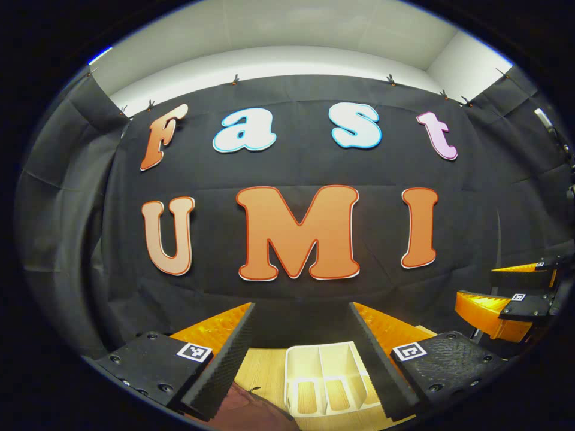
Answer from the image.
Let me know the depth of the surface at (x=196, y=173). (Unit: inches) Just the number. Answer: 23
Checking: how far is the surface at (x=186, y=96) from the surface at (x=317, y=220)? (Unit: inches) Just the number. Answer: 34
What distance separates the surface at (x=186, y=96) from the camera? (Unit: inches) Just the number. Answer: 25
Find the depth of the surface at (x=317, y=220). (Unit: inches) Just the number. Answer: 22
What distance is the surface at (x=398, y=312) from the camera at? (Unit: inches) Just the number. Answer: 22
